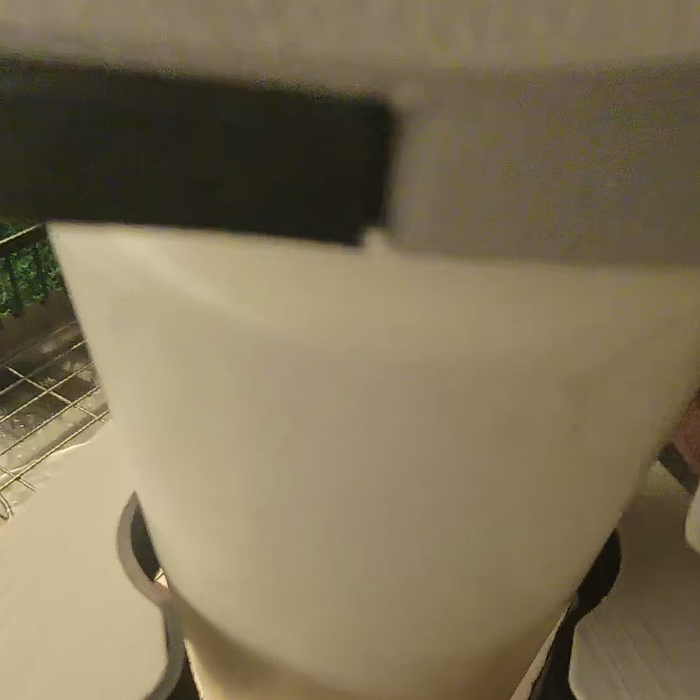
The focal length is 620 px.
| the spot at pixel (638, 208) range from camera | 0.036 metres |
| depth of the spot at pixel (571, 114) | 0.036 metres |
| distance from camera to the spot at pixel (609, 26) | 0.034 metres |
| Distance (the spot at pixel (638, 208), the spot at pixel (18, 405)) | 0.582 metres |
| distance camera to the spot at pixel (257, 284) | 0.046 metres |
